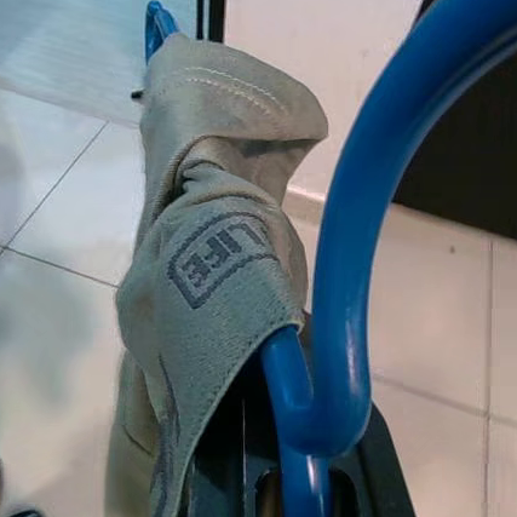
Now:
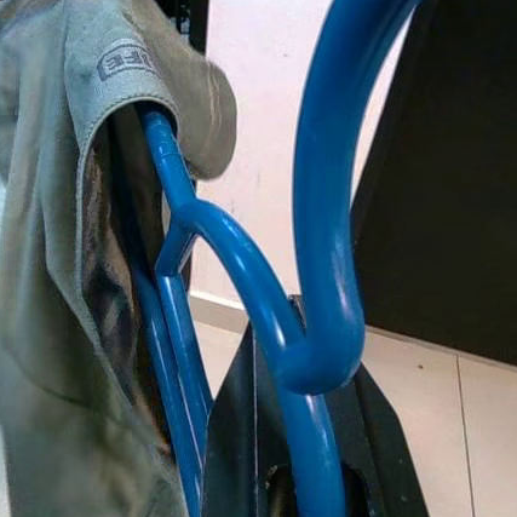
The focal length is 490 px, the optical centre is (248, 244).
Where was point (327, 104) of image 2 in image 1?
on the gripper
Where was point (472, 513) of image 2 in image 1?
[487, 388]
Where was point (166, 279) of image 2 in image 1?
moved
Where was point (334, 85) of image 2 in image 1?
on the gripper
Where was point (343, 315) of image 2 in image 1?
on the gripper
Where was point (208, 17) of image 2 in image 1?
out of view
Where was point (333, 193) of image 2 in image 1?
on the gripper
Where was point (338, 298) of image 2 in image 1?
on the gripper
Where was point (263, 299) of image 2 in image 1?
on the gripper
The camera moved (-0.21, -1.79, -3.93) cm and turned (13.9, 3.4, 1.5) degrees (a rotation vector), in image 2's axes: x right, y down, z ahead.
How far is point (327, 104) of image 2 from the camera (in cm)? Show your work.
In image 1: it moves with the camera, so can't triangulate
Estimated depth: about 6.2 cm
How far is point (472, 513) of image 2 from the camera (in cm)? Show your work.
In image 1: (487, 388)
Lens distortion: small
With the camera's turn undone = (487, 388) rotated by (-13.9, -3.4, -1.5) degrees = (481, 517)
Disparity in x = 481 - 472 = 9 px, too small to triangulate
Estimated depth: about 93.9 cm
